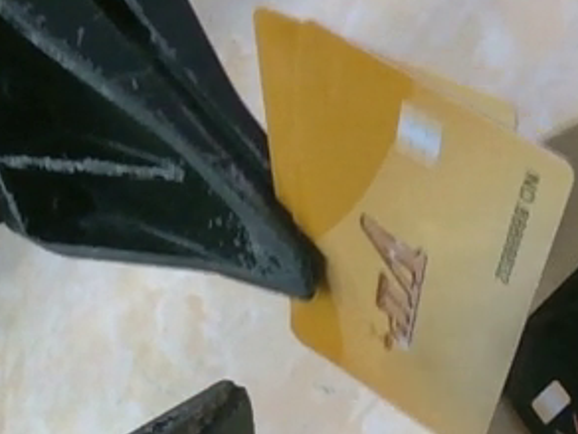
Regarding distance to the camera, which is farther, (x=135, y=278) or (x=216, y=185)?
(x=135, y=278)

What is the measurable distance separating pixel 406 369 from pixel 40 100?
0.102 metres

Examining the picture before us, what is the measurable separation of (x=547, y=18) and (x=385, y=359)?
183mm

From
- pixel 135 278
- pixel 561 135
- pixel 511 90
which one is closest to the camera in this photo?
pixel 561 135

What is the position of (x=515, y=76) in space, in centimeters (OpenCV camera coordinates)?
(8.4, -5.3, 31.2)

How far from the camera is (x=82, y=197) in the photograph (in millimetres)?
216

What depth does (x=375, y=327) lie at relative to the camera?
0.583ft

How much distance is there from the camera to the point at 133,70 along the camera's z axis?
0.184 metres

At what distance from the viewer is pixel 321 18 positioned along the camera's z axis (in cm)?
41.4

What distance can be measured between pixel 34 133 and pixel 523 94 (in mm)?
171

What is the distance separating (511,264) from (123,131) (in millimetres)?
94

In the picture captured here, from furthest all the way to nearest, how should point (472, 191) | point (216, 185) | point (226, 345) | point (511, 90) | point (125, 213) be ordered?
point (226, 345)
point (511, 90)
point (125, 213)
point (216, 185)
point (472, 191)

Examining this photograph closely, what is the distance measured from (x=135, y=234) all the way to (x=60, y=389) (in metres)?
0.277

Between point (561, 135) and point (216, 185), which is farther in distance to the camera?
point (561, 135)

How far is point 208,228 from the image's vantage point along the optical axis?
0.192m

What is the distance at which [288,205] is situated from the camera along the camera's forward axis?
0.583ft

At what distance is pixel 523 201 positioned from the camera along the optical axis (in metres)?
0.132

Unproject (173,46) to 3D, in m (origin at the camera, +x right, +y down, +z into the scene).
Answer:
(-0.022, -0.035, 0.190)

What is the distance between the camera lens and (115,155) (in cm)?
20.0

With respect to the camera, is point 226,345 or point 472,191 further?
point 226,345

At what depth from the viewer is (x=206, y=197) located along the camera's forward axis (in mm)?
188

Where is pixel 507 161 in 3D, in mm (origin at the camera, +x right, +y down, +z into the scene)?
(34, -9, 131)

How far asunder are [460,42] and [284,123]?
0.195m
